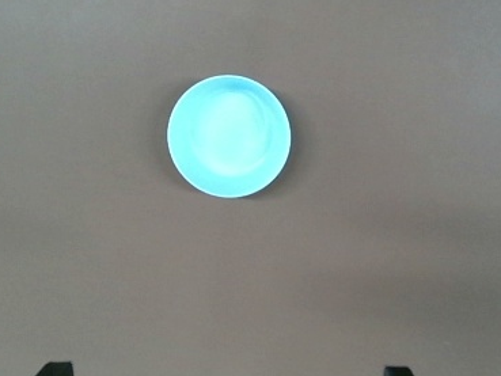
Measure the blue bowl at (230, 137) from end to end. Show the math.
Real size ≈ 12.2 cm
Edges: (228, 75), (228, 197)
Size in pixels = 197 - 75 = 122 px
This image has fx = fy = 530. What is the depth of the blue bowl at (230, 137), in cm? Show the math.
Distance = focal length × real size / size in pixels = 530 × 12.2 / 122 = 53.0 cm
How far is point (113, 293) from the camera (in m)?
0.592
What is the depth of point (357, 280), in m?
0.584
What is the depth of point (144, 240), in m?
0.578
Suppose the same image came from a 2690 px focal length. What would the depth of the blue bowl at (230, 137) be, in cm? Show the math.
Distance = focal length × real size / size in pixels = 2690 × 12.2 / 122 = 269.0 cm
